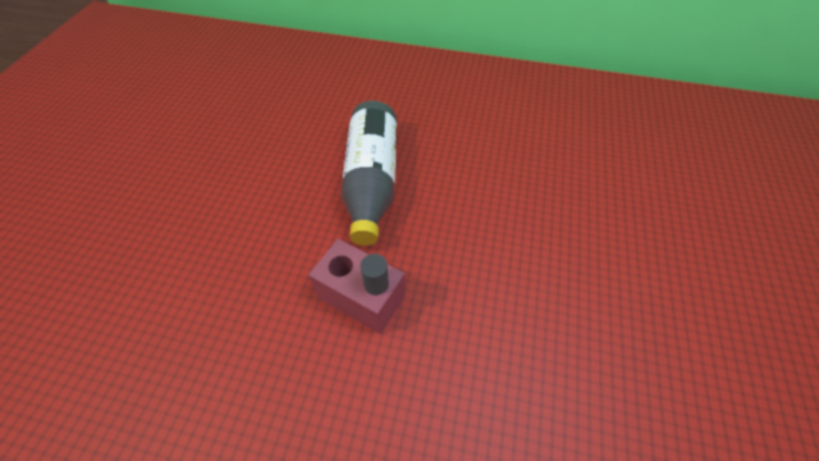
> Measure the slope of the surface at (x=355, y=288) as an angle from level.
approx. 0°
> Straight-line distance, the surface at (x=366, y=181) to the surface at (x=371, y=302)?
approx. 5.6 in
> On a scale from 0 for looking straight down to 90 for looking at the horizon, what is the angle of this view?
approx. 35°
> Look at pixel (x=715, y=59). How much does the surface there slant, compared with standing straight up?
approx. 0°
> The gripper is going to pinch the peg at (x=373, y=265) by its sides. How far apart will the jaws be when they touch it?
approx. 0.9 in
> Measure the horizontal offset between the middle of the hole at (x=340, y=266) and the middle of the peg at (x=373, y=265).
approx. 1.6 in
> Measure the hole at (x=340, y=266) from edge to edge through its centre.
approx. 1.0 in
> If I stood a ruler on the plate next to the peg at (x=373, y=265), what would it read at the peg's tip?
approx. 1.4 in
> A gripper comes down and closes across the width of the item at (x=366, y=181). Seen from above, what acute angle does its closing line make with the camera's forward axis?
approx. 89°
